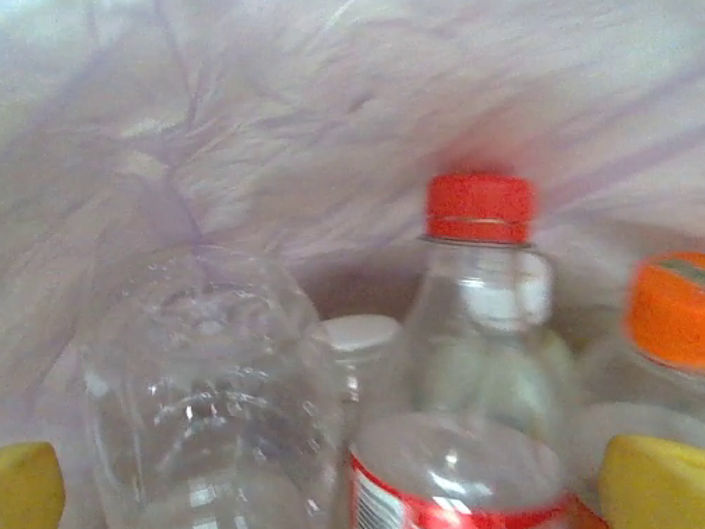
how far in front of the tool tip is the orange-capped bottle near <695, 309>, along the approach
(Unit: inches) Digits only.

2.0

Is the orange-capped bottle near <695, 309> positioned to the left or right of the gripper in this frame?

right

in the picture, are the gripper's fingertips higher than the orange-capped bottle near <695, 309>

no

